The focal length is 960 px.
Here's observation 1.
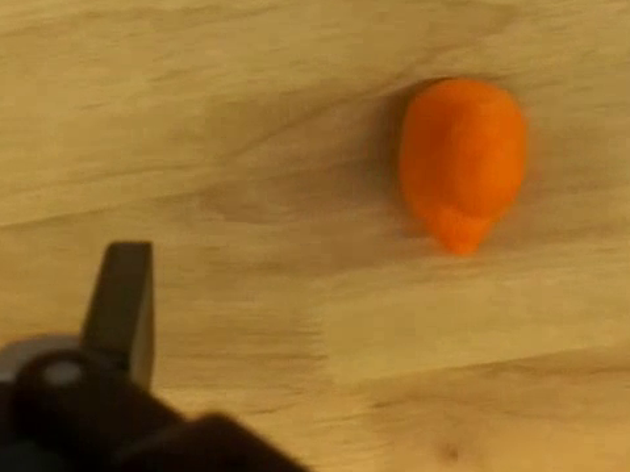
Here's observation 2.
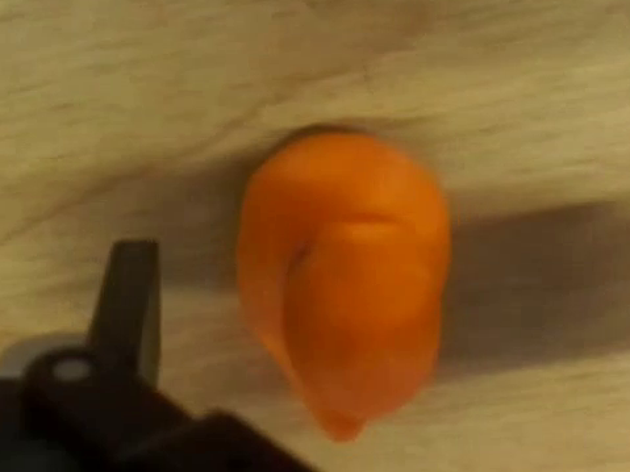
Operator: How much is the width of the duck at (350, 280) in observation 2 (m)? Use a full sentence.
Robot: Measured across, the duck at (350, 280) in observation 2 comes to 0.033 m.
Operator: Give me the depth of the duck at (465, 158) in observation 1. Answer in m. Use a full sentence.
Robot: The photo places the duck at (465, 158) in observation 1 at a depth of 0.258 m.
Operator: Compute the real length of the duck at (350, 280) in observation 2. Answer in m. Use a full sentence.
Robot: Measured end to end, the duck at (350, 280) in observation 2 is approximately 0.049 m.
